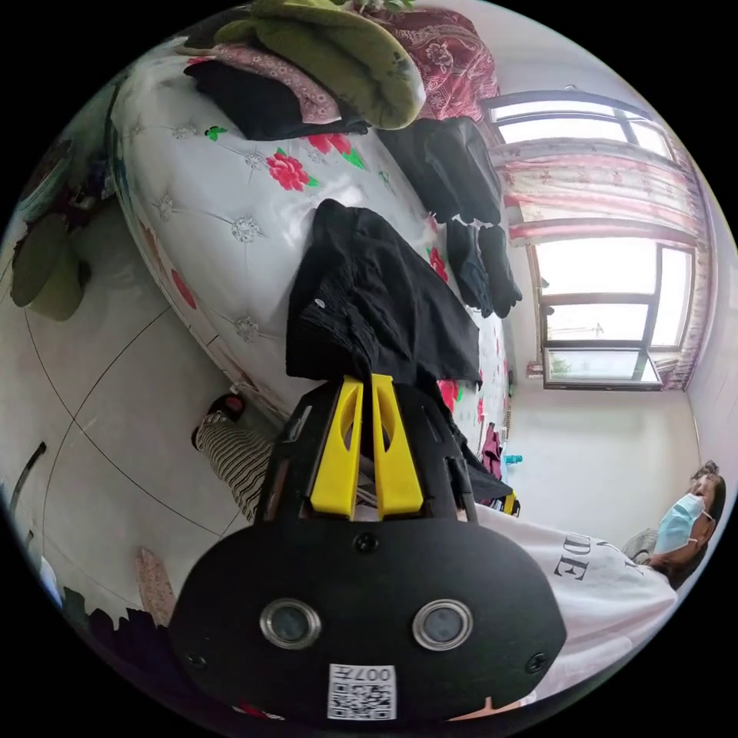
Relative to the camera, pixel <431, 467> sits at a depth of 2.8 in.
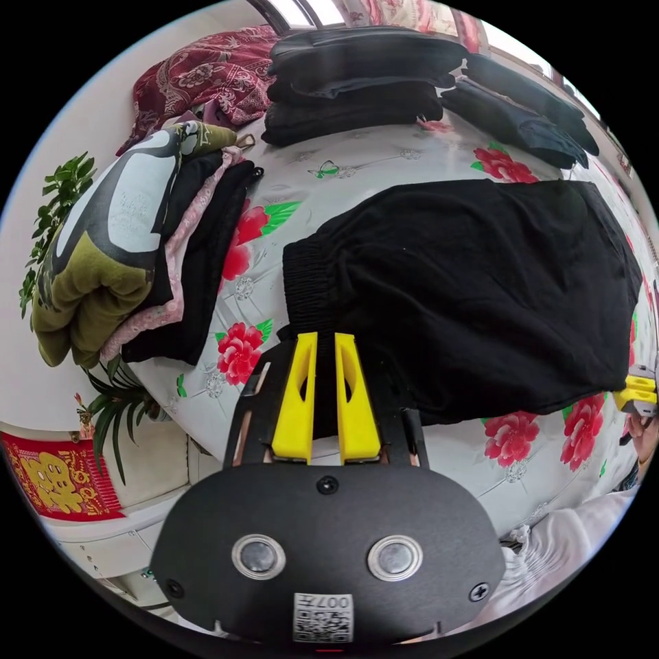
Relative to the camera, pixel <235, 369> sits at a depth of 8.0 in.
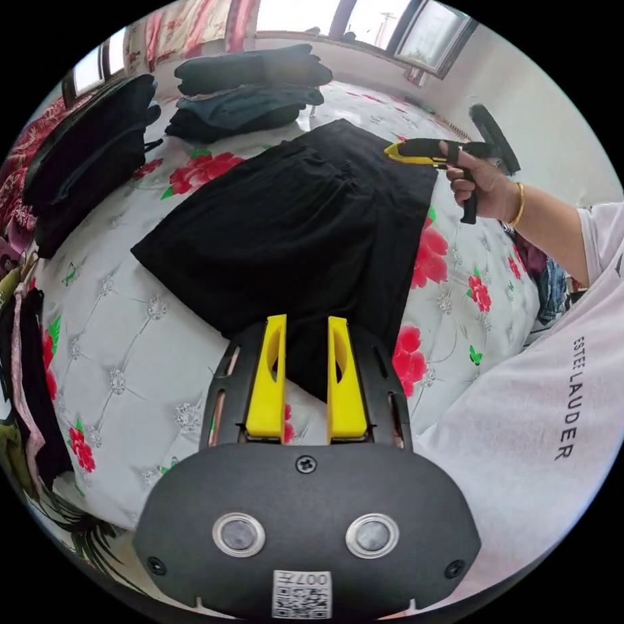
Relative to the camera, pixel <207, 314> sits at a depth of 7.0 in.
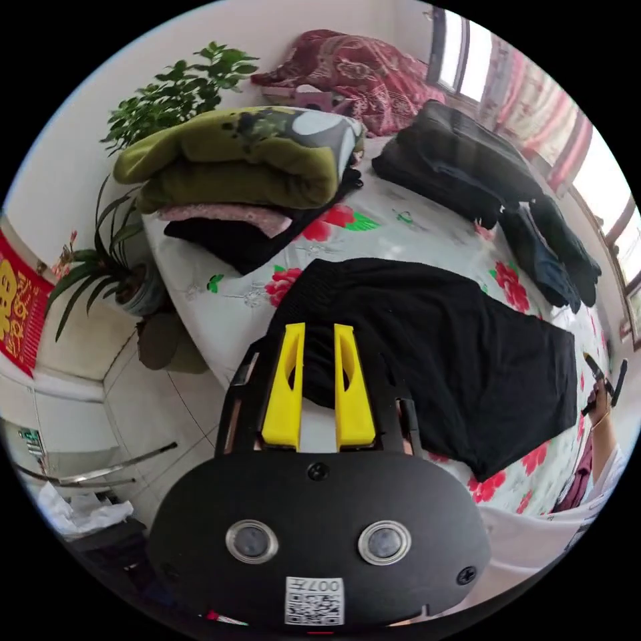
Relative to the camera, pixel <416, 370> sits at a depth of 8.8 in.
